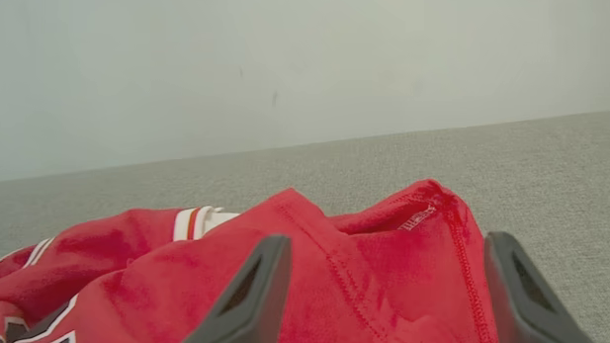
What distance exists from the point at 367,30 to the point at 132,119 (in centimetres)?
32.3

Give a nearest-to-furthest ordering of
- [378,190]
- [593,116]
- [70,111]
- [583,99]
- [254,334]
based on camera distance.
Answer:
[254,334], [378,190], [593,116], [583,99], [70,111]

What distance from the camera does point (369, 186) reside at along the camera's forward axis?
0.355 meters

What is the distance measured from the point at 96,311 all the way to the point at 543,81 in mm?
556

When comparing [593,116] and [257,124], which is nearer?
[593,116]

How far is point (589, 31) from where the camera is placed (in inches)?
21.86

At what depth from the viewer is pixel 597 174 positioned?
0.313 metres

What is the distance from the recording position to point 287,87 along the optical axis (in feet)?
2.110

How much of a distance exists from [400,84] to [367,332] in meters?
0.459

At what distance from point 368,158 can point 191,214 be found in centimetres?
16.2

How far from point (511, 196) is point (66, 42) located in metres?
0.572

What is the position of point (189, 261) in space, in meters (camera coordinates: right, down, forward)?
(-0.056, 0.045, 0.251)

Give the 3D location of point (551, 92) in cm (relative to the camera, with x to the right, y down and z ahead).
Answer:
(31.1, -10.4, 58.9)

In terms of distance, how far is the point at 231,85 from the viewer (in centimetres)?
65.4

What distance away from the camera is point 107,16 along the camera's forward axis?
64.5cm

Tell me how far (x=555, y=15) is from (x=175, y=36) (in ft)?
1.480

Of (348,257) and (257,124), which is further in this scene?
(257,124)

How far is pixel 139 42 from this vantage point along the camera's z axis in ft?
2.136

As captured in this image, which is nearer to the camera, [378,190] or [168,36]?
[378,190]

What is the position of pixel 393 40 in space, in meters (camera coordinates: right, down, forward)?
(0.107, -0.158, 0.599)

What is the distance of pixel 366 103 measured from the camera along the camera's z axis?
0.634 metres

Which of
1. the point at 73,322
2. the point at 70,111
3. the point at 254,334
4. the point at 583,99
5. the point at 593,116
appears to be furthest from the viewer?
the point at 70,111

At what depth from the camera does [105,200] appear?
42.0 cm
